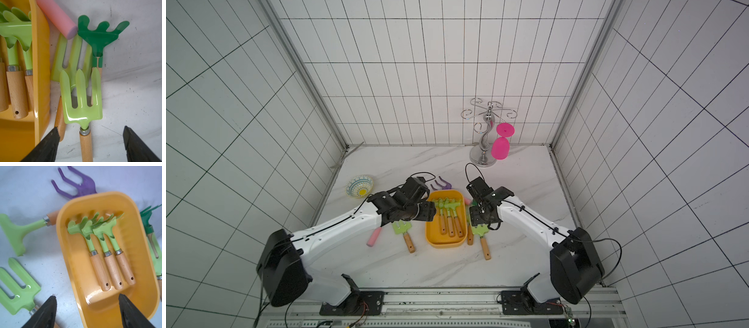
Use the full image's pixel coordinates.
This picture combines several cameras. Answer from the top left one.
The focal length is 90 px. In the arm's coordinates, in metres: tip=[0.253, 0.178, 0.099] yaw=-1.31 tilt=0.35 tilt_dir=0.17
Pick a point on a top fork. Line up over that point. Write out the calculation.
Top fork: pixel (82, 106)
Where the gripper would land: (91, 106)
Error right in the image ≈ -0.016 m
Error up in the image ≈ 0.000 m
Image right, in the arm's axes = (cos(yaw), sin(yaw)) = (cos(-1.31), sin(-1.31)) = (0.258, -0.966)
Image up, in the arm's axes = (-sin(yaw), cos(yaw)) = (0.966, 0.258)
Move = error right × image right + error up × image up = -0.016 × (0.258, -0.966) + 0.000 × (0.966, 0.258) = (-0.004, 0.015) m
Target = tip + move = (0.253, 0.178) + (-0.004, 0.015) = (0.249, 0.193) m
Distance to move = √((-0.004)² + 0.015²) = 0.016 m
Lined up to begin with (within 0.02 m)? 0.016 < 0.02, so yes
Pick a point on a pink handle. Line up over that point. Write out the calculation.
Pink handle: pixel (57, 18)
Where the gripper would land: (91, 106)
Error right in the image ≈ -0.054 m
Error up in the image ≈ 0.132 m
Image right, in the arm's axes = (cos(yaw), sin(yaw)) = (cos(-1.31), sin(-1.31)) = (0.258, -0.966)
Image up, in the arm's axes = (-sin(yaw), cos(yaw)) = (0.966, 0.258)
Move = error right × image right + error up × image up = -0.054 × (0.258, -0.966) + 0.132 × (0.966, 0.258) = (0.114, 0.086) m
Target = tip + move = (0.253, 0.178) + (0.114, 0.086) = (0.367, 0.264) m
Distance to move = √(0.114² + 0.086²) = 0.143 m
Lined up to begin with (within 0.02 m)? 0.143 ≥ 0.02, so no
